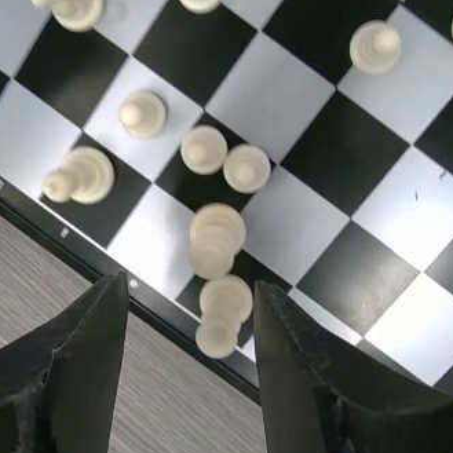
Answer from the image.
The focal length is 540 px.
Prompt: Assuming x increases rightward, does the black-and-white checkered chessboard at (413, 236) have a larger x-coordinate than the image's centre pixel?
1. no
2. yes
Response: 2

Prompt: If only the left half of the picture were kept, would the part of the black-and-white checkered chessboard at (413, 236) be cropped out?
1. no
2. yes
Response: 2

